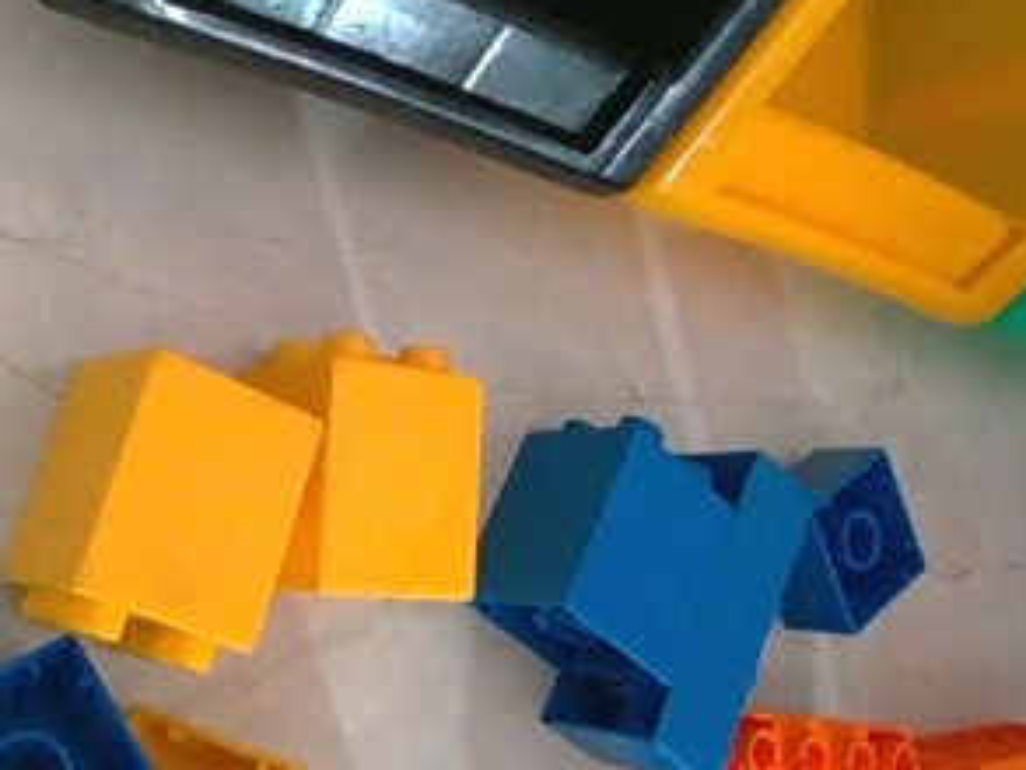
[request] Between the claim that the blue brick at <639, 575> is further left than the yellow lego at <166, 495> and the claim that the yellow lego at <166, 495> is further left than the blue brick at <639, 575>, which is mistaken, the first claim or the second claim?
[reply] the first claim
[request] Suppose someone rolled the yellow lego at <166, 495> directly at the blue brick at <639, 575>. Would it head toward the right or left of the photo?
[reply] right
